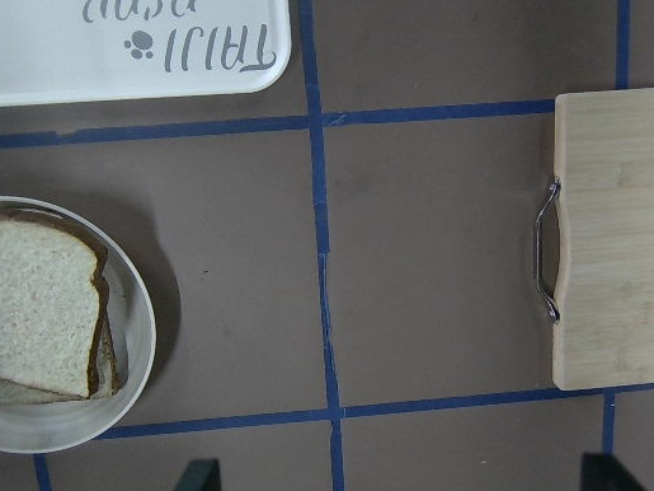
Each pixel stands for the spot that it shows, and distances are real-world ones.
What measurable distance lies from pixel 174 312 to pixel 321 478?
0.189 m

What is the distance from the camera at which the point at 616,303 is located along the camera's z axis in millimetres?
461

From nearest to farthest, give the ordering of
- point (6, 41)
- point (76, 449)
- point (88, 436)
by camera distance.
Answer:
point (6, 41) → point (88, 436) → point (76, 449)

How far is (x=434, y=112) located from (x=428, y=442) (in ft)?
0.895

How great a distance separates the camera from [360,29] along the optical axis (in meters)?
0.433

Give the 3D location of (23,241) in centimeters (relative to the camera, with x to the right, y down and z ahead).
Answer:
(-20.4, -0.3, 40.6)

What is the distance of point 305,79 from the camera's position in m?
0.438

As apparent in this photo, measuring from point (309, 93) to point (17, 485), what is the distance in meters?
0.400

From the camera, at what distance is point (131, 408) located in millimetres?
487

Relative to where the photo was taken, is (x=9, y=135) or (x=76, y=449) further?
(x=76, y=449)

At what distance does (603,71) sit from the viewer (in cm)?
44.1

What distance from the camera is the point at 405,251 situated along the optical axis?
46.5cm

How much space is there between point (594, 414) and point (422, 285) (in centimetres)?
19.2

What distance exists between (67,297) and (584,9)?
0.428 m

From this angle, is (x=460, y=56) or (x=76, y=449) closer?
(x=460, y=56)

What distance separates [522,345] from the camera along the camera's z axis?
0.482m

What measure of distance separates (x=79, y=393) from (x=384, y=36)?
35.0 centimetres

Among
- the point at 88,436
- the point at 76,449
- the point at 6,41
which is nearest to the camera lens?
the point at 6,41

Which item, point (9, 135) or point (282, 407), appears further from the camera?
point (282, 407)

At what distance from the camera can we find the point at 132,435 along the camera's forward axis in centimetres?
49.1

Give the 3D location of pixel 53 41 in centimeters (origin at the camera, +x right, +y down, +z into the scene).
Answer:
(-19.2, -14.4, 42.7)

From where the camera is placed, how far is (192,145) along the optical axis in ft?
1.463

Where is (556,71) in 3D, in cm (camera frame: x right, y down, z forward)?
(17.3, -13.1, 44.1)
